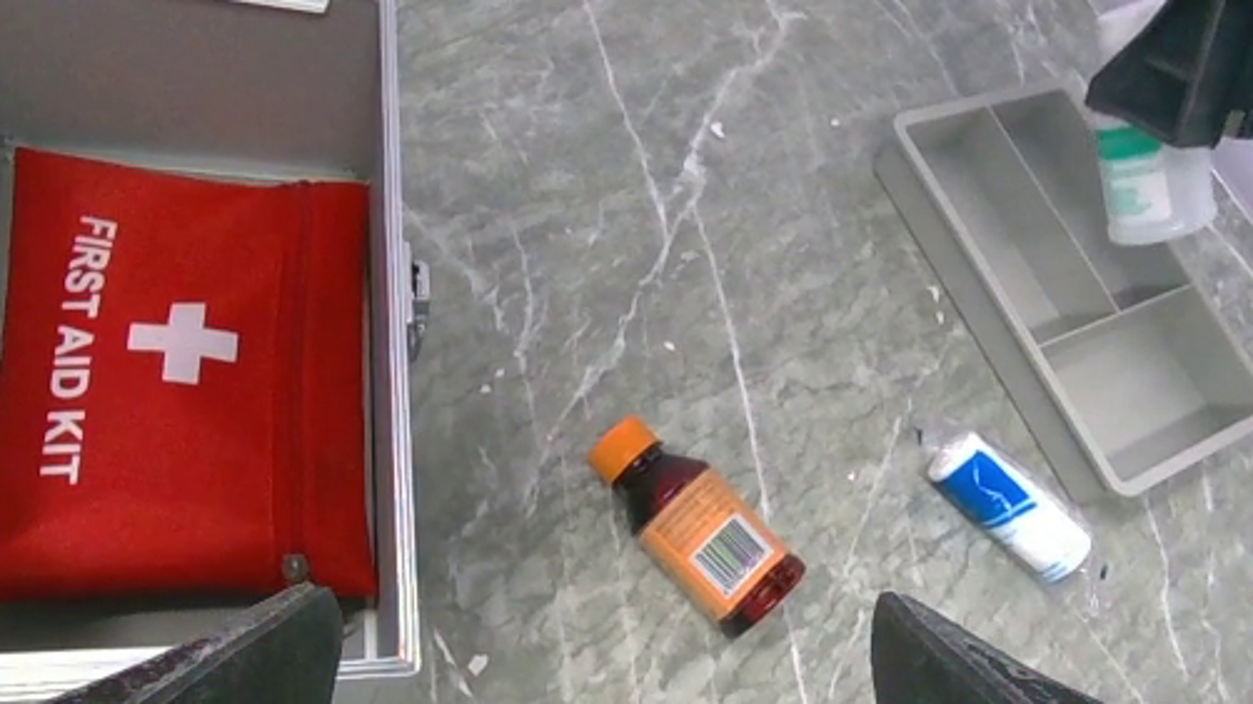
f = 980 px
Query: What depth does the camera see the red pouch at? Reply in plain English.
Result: Looking through the camera, the red pouch is about 13.6 in away.
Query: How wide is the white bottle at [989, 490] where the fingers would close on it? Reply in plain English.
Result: Side to side, the width of the white bottle at [989, 490] is about 1.2 in.
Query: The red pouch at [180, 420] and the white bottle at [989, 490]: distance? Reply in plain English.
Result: The distance from the red pouch at [180, 420] to the white bottle at [989, 490] is 13.8 in.
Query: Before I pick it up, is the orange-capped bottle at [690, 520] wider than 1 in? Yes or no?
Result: Yes
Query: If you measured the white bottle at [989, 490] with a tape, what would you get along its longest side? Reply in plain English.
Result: Physically, the white bottle at [989, 490] is about 3.9 in in length.
